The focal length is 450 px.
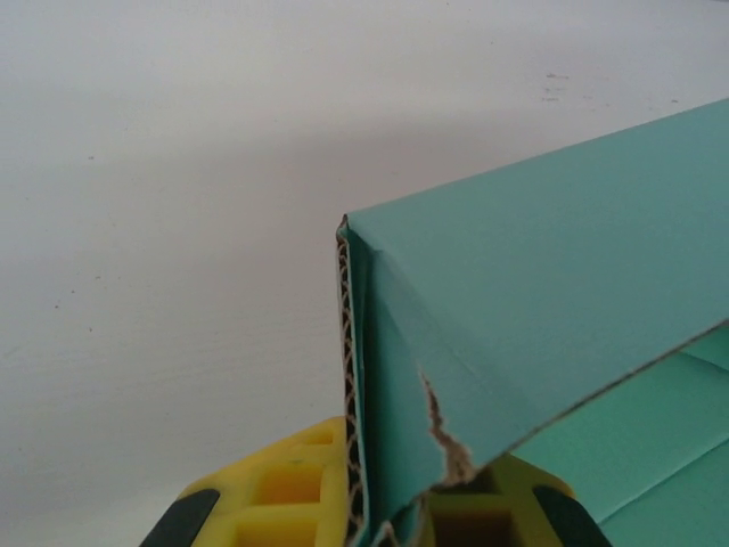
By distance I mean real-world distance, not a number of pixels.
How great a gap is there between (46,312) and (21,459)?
0.187ft

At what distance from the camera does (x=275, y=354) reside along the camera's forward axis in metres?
0.201

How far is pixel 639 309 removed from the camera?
2.81 inches

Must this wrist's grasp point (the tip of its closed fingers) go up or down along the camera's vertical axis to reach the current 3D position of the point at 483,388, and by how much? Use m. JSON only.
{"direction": "up", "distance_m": 0.019}

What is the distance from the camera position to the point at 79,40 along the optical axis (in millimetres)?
252

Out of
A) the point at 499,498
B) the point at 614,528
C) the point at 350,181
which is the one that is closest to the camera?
the point at 499,498

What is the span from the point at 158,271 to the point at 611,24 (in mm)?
454

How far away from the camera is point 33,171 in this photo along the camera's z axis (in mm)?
210

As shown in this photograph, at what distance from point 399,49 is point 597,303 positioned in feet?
0.981

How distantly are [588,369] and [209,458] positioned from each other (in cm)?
15.7

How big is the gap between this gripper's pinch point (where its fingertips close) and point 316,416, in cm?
10.6

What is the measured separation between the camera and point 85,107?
0.233 m

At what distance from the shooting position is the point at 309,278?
8.74 inches

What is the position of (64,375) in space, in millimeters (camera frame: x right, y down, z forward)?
(-118, 40, 176)

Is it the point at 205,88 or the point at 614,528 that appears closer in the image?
the point at 614,528

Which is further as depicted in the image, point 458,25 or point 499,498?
point 458,25

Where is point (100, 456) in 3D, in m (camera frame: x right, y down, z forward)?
(-0.098, 0.069, 0.167)

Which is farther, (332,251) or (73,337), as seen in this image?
(332,251)

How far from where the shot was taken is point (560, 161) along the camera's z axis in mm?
108

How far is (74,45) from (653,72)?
1.478ft

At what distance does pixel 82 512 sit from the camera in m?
0.158

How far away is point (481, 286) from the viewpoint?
0.077 m

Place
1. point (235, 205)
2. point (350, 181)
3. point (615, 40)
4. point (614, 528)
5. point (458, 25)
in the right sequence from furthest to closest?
point (615, 40) → point (458, 25) → point (350, 181) → point (235, 205) → point (614, 528)

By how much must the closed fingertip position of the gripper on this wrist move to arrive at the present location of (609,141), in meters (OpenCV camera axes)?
(0.062, -0.068, 0.020)

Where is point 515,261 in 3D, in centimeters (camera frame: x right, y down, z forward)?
(2.8, -0.2, 8.1)

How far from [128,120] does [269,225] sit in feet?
0.315

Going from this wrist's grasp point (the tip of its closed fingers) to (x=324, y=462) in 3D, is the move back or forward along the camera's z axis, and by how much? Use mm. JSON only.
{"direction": "back", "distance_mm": 22}
